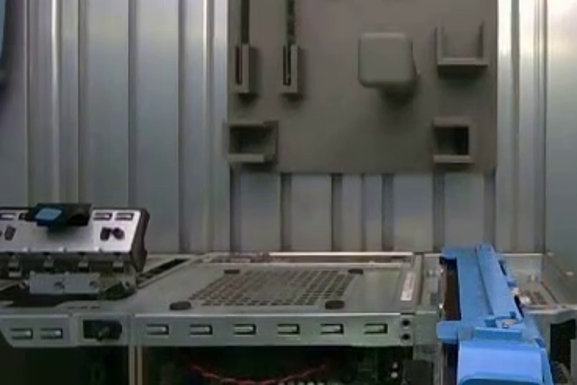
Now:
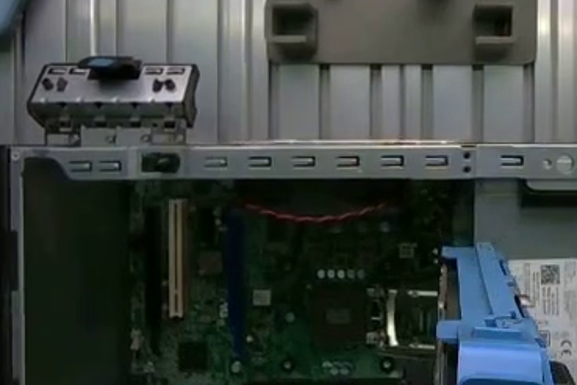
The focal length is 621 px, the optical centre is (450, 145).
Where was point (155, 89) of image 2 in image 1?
[103, 238]
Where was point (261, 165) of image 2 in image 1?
[203, 333]
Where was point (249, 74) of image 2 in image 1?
[210, 181]
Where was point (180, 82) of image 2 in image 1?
[129, 229]
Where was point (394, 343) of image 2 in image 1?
out of view
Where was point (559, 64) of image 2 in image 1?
[519, 172]
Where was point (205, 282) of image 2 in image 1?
out of view
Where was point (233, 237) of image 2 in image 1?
hidden
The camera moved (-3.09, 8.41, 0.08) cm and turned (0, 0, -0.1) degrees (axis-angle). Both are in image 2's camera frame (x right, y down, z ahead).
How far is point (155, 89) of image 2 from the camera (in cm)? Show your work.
Same point in image 1: (103, 238)
Lens distortion: small
With the camera's turn undone = (103, 238) rotated by (0, 0, 0.1) degrees = (103, 237)
Disparity in y = 237 - 89 = 148 px
Pixels from centre = 237 - 145 = 92 px
Depth = (focal length * move down - pixels from centre * move ahead) / disparity = (621 * 8.41 - 92 * 0.08) / 148 = (5222.61 - 7.36) / 148 = 5215.25 / 148 = 35.2 cm
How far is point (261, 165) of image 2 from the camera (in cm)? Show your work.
Same point in image 1: (203, 333)
Lens distortion: small
With the camera's turn undone = (203, 333) rotated by (0, 0, 0.1) degrees = (203, 333)
Disparity in y = 333 - 165 = 168 px
Pixels from centre = 333 - 145 = 188 px
Depth = (focal length * move down - pixels from centre * move ahead) / disparity = (621 * 8.41 - 188 * 0.08) / 168 = (5222.61 - 15.04) / 168 = 5207.57 / 168 = 31.0 cm
